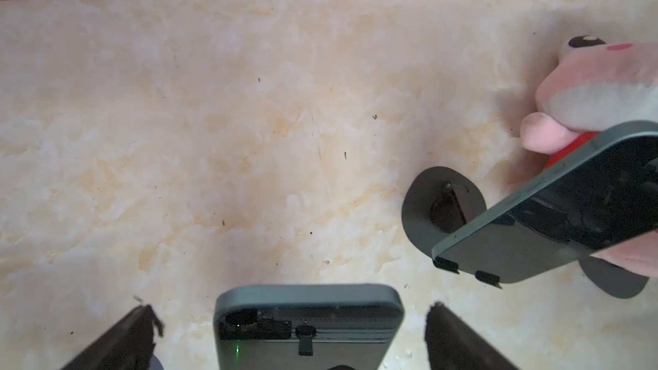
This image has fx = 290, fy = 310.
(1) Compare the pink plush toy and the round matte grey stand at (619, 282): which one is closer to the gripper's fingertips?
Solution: pink plush toy
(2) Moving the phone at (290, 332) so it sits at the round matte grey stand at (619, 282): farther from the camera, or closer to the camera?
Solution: farther
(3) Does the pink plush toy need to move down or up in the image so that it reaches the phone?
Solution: down
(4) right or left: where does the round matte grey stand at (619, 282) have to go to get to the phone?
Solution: left
